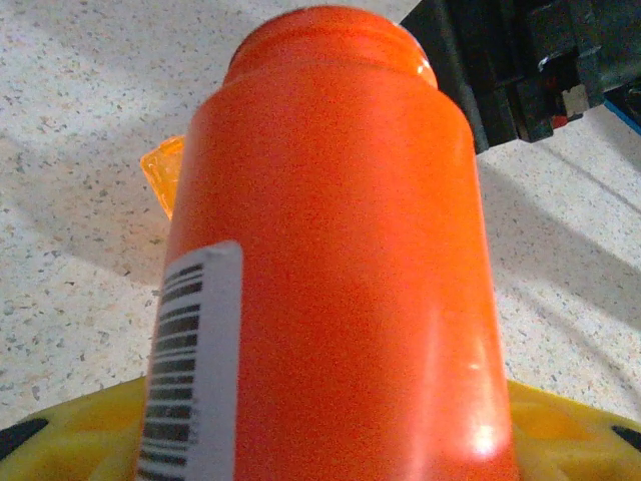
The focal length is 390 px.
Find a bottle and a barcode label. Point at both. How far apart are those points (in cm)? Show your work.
Bottle: at (341, 252), depth ≈ 4.6 cm
Barcode label: at (191, 362), depth ≈ 4.7 cm
Difference in the image plane ≈ 2.2 cm
Depth difference = 4.7 - 4.6 = 0.1 cm
Straight-line distance = √(difference in the image plane² + depth difference²) = √(2.2² + 0.1²) = 2.2 cm
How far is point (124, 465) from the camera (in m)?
0.05
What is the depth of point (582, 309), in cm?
26.9
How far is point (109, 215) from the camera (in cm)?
18.1
